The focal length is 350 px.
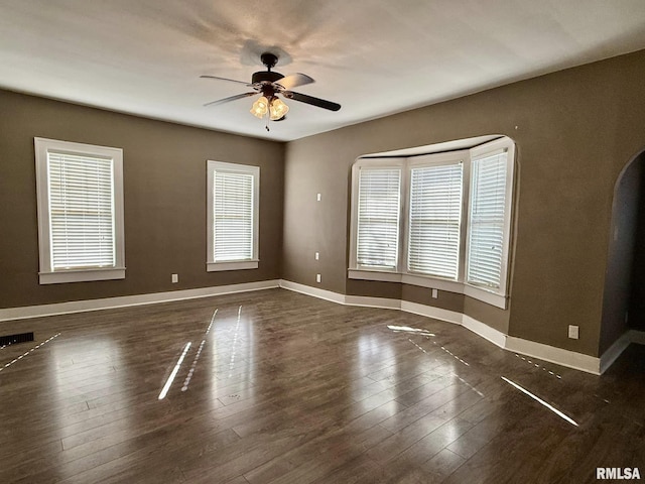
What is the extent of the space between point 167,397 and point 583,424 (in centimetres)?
296

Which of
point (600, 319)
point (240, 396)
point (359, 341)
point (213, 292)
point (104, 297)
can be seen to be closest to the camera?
point (240, 396)

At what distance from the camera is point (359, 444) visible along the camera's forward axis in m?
2.11

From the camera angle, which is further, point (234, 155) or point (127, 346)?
point (234, 155)

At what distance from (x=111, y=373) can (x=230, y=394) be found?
1.14 metres

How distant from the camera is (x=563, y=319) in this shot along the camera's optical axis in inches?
131

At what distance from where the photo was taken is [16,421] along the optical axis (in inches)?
88.3

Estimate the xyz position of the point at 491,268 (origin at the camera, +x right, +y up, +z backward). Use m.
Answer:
(1.98, -0.31, -4.07)

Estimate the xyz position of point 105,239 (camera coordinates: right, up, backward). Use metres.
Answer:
(-3.11, 0.04, -4.95)

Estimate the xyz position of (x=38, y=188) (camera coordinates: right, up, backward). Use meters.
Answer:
(-3.61, 0.69, -4.40)

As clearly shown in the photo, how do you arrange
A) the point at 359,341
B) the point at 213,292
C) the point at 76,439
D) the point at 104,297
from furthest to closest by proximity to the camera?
the point at 213,292 > the point at 104,297 > the point at 359,341 > the point at 76,439

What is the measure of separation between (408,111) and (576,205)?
2.32 metres

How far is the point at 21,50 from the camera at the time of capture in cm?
310

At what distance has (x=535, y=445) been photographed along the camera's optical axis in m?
2.14

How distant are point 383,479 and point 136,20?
3438mm

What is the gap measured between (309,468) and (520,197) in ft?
10.5

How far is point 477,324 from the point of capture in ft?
14.0

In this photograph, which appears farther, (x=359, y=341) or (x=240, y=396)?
(x=359, y=341)

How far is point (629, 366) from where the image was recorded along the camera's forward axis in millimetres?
3381

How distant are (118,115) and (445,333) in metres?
5.36

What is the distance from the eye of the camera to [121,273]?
5.08 metres

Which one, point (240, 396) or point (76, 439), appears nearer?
point (76, 439)

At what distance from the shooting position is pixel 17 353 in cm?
333
